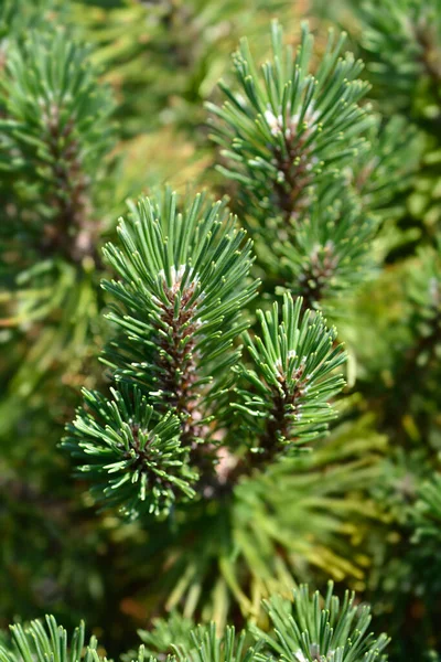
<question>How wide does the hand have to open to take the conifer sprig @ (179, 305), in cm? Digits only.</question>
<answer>5.4</answer>
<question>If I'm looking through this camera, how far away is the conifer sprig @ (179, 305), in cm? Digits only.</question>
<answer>41.0</answer>
